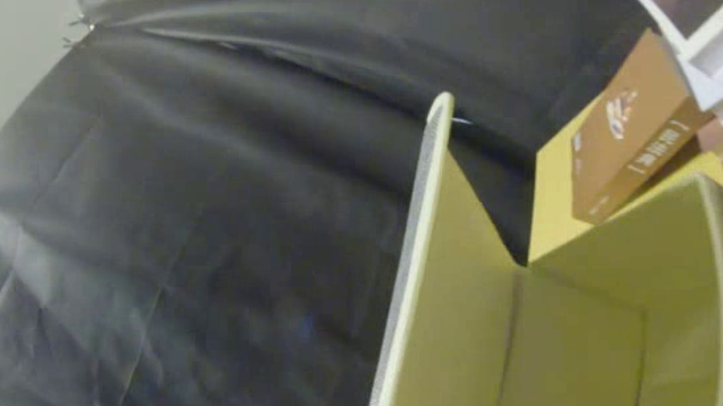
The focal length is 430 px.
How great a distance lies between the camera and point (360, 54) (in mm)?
1009

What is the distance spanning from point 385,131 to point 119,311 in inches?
28.67

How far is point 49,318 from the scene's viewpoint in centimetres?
70.3

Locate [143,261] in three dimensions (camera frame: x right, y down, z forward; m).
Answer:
(-0.440, 0.116, 0.797)

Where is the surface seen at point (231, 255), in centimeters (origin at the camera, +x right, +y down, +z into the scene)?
(-25.7, 11.2, 82.5)

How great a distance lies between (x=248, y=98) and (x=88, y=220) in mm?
500

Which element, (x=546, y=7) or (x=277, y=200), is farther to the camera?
(x=277, y=200)

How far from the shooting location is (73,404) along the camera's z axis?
0.616 metres

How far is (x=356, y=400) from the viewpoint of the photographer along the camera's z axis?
70.4cm

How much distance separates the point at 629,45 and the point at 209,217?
0.937 meters

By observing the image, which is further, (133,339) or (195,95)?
(195,95)

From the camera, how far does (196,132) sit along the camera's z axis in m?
0.974

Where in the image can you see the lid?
(420, 303)

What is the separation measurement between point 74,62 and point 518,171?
1.361 meters

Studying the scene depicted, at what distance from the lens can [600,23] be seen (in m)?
0.680

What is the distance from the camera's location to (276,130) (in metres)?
1.012

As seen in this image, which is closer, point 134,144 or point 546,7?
point 546,7

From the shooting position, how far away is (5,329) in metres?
0.671
